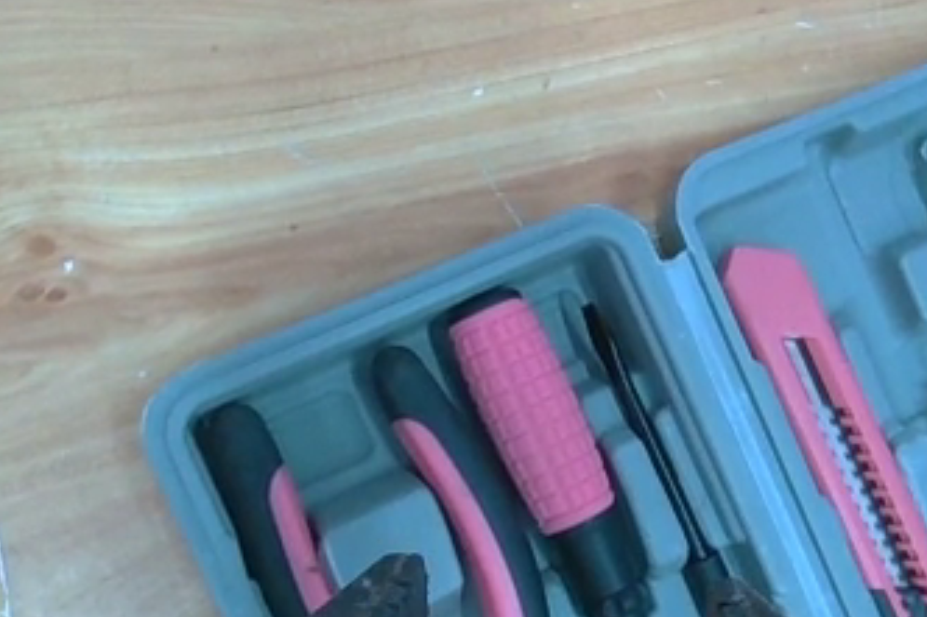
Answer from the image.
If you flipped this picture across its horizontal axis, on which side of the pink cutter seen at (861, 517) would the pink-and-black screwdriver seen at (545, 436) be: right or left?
left
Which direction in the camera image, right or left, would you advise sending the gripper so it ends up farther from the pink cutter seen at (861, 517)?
left
